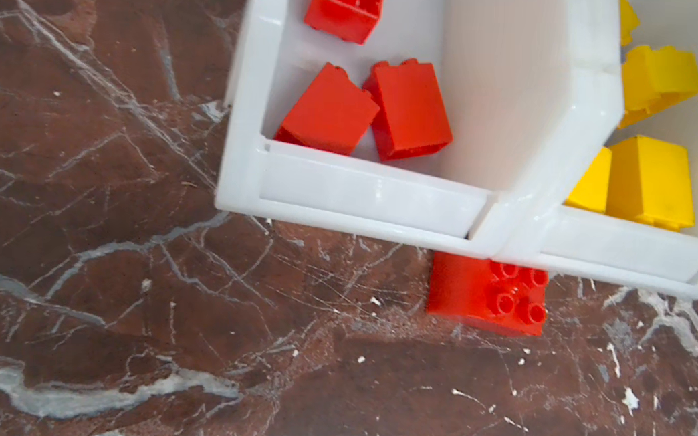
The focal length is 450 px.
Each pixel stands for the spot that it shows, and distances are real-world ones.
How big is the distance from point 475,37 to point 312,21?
0.078 m

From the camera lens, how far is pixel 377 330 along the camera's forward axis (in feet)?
0.684

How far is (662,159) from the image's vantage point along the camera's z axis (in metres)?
0.252

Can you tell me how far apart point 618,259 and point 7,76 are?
27.3cm

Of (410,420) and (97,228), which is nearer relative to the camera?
(97,228)

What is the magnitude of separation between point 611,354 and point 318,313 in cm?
16.2

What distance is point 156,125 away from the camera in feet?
0.622

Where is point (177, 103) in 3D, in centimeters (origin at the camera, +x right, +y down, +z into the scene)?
(-7.8, -4.7, 19.6)

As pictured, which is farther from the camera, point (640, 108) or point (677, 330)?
point (677, 330)

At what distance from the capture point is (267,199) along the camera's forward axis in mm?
167

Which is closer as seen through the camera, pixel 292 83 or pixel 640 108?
pixel 292 83

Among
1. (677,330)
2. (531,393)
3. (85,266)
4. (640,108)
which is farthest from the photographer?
(677,330)

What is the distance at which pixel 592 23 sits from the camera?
18.3 cm

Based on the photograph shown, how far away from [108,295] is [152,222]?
0.033m

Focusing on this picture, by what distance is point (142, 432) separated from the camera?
0.524 feet

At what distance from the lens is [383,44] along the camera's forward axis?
0.243 metres

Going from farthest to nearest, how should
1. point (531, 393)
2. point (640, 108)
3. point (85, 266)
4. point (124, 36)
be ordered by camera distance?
point (640, 108)
point (531, 393)
point (124, 36)
point (85, 266)

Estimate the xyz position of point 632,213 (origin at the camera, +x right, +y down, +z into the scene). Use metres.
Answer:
(0.134, -0.001, 0.245)

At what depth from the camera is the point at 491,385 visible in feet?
0.738

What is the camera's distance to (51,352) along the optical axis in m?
0.153

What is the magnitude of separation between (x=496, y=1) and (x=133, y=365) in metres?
0.215

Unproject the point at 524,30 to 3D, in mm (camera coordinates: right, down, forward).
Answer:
(68, -69, 201)

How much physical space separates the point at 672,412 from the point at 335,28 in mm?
256
